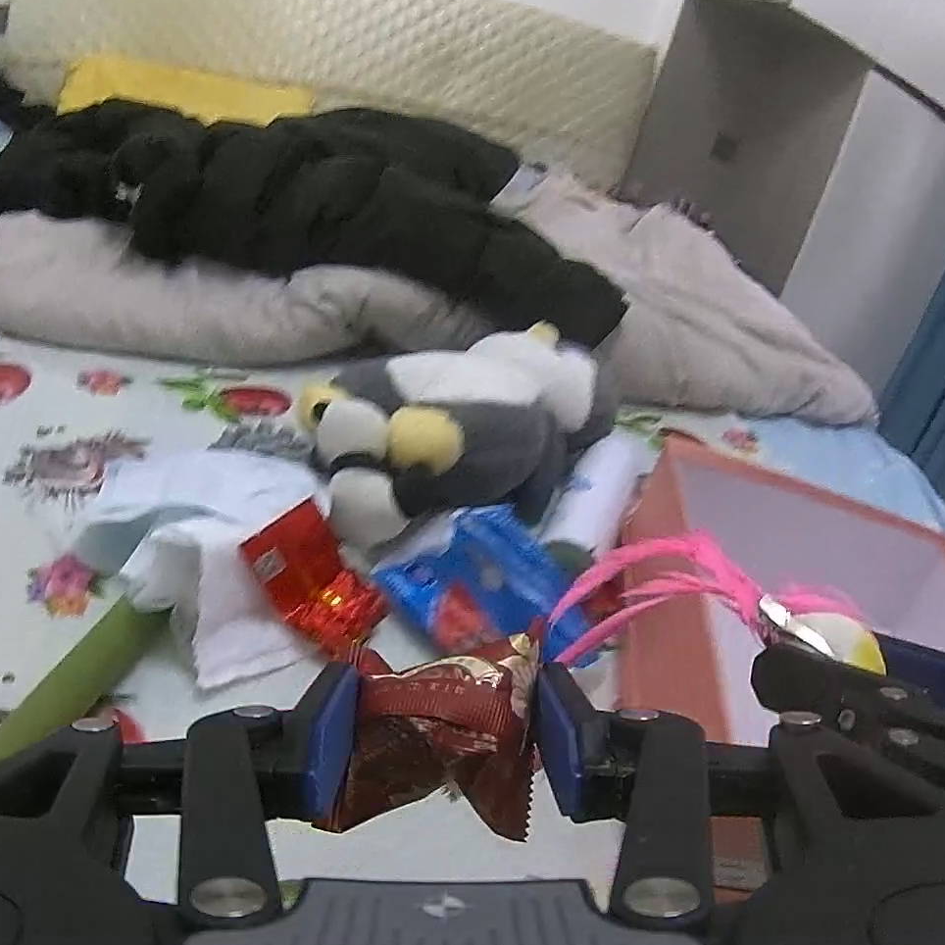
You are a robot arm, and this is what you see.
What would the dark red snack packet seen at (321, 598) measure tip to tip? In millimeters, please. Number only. 92
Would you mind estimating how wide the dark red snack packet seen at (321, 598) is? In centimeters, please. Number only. 5.1
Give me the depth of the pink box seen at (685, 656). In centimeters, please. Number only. 39.4
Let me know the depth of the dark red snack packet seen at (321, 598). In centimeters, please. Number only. 45.0
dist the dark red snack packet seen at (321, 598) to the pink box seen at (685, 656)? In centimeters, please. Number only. 22.2
